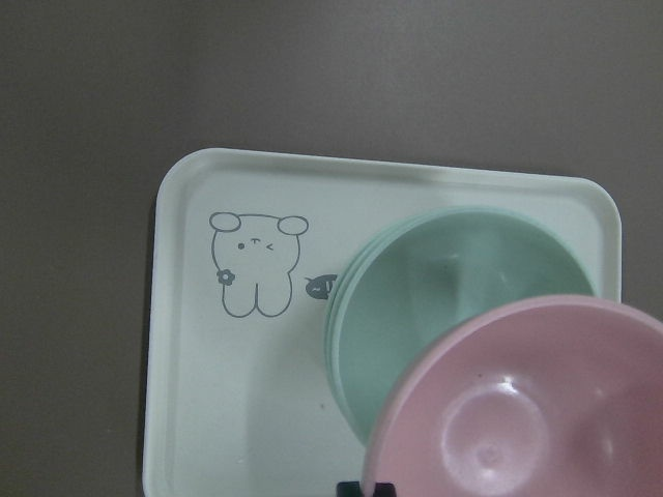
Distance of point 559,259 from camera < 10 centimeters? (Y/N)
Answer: N
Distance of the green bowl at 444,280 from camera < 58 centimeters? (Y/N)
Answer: Y
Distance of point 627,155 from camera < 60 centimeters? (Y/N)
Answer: Y
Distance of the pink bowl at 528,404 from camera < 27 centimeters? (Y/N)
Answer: Y
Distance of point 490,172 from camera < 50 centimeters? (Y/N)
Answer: Y
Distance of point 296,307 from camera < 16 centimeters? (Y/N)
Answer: N
